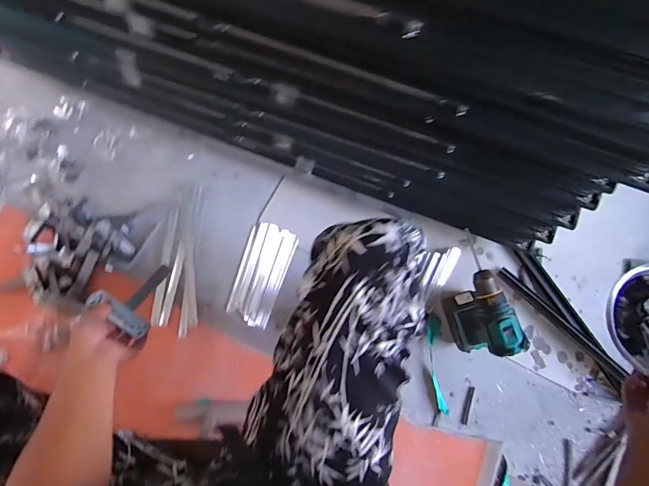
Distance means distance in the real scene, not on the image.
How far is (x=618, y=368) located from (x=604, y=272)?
216mm

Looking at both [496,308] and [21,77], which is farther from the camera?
[21,77]

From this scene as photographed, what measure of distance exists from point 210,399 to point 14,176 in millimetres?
758

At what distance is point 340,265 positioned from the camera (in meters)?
0.386

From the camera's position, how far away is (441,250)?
0.875 m

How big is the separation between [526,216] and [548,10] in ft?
1.674

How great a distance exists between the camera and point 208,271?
0.921 meters

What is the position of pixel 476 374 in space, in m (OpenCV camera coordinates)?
(0.341, 0.293, 0.827)

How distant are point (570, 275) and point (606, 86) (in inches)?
26.22

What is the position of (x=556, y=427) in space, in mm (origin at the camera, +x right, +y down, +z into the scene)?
(498, 394, 785)

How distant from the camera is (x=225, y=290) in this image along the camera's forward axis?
90.7 centimetres

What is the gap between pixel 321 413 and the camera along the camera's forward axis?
39.1cm

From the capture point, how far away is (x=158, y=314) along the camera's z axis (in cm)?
89.7

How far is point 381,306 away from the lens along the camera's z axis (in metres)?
0.375

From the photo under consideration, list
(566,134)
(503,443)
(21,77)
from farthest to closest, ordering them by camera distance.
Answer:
1. (21,77)
2. (503,443)
3. (566,134)

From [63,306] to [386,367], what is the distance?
830 millimetres

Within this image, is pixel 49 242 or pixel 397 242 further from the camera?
pixel 49 242

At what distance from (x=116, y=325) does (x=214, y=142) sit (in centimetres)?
51.6

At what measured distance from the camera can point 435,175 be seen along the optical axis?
2.370ft

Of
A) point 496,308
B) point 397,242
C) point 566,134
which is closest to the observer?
point 397,242

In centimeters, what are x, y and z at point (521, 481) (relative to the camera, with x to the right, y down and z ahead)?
(41.1, 49.7, 76.7)

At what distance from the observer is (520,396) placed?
0.808m

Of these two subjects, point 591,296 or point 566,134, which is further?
point 591,296
